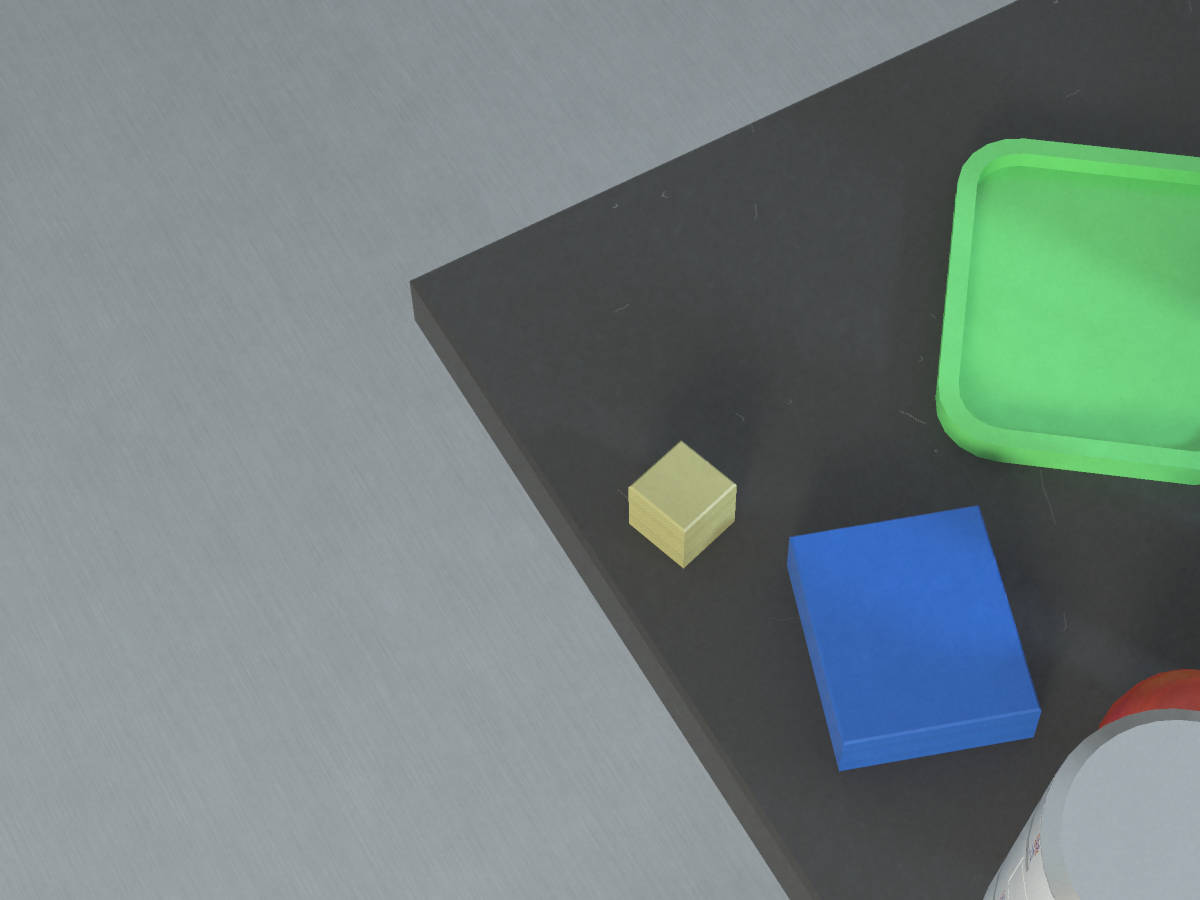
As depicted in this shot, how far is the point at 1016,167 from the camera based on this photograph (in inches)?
38.89

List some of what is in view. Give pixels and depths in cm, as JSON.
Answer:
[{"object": "block", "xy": [682, 504], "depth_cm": 88.3}]

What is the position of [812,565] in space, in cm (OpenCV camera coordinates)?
(7.3, 3.9, 87.5)

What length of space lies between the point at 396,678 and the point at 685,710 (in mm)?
1010

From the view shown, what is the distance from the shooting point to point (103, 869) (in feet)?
5.887

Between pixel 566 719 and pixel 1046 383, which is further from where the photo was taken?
pixel 566 719

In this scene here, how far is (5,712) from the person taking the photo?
6.102ft

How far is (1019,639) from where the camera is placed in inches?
33.84

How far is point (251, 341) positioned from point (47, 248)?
0.196 m

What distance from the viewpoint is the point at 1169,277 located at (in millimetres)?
959

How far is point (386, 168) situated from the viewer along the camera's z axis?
211.8 centimetres

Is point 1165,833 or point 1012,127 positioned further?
point 1012,127

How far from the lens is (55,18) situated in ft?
7.251

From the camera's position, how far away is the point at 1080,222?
38.33 inches

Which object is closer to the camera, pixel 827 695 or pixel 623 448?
pixel 827 695

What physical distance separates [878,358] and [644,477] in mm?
113

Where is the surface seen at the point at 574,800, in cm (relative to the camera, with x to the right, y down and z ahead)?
(-1.8, 24.8, 181.6)

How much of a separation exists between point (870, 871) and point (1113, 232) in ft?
0.911
